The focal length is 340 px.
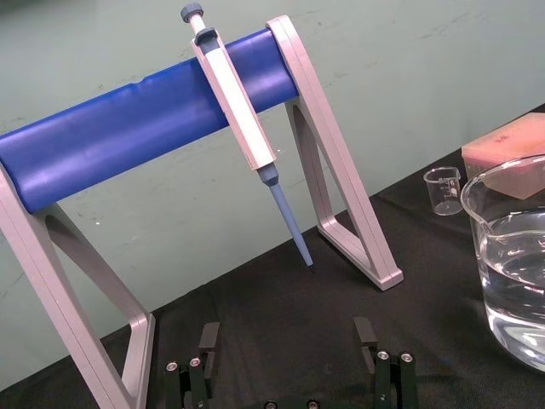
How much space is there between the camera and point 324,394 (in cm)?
25.0

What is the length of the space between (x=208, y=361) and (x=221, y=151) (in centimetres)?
53.8

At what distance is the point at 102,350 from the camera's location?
0.903 ft

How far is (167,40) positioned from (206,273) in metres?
0.465

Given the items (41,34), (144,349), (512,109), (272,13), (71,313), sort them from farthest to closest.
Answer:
(512,109)
(272,13)
(41,34)
(144,349)
(71,313)

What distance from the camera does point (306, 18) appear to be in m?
0.625

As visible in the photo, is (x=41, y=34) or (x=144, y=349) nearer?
(x=144, y=349)

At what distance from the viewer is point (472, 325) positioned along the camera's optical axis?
0.815ft

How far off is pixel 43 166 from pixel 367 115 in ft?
2.055

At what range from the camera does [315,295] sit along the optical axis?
0.345 m

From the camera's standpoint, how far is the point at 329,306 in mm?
324

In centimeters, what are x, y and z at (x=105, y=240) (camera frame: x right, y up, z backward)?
(-33.1, -7.0, -65.3)

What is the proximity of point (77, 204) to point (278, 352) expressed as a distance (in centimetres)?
49.9

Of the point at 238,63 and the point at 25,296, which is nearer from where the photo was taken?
the point at 238,63

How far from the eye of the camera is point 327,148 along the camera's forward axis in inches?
11.91

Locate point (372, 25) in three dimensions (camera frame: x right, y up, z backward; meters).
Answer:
(0.194, 0.356, -0.669)

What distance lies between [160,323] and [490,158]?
40.1 centimetres

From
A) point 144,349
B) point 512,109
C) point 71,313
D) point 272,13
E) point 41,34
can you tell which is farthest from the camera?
point 512,109

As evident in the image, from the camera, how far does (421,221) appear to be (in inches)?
14.85

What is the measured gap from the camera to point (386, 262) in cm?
30.9

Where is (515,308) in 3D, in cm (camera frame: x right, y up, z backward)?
(13.7, -5.9, -19.1)

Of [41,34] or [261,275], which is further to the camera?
[41,34]

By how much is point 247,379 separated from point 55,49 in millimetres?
557
